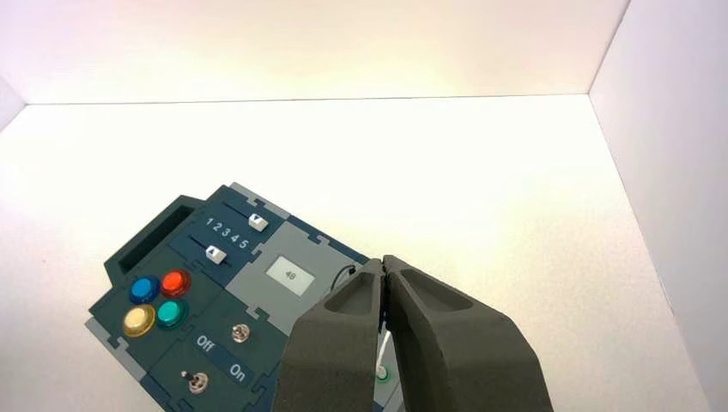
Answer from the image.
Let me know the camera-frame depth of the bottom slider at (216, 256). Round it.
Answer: about 39 cm
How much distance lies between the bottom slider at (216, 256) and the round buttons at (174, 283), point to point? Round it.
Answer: about 5 cm
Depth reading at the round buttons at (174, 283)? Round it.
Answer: about 38 cm
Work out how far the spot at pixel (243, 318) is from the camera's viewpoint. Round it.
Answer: about 36 cm
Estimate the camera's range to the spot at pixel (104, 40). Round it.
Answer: about 63 cm
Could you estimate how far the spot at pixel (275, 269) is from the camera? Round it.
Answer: about 39 cm
